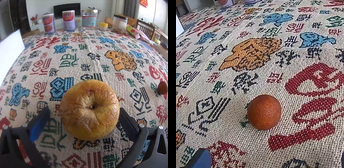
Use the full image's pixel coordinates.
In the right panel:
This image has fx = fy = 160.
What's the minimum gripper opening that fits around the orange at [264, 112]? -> Maybe 3.1 cm.
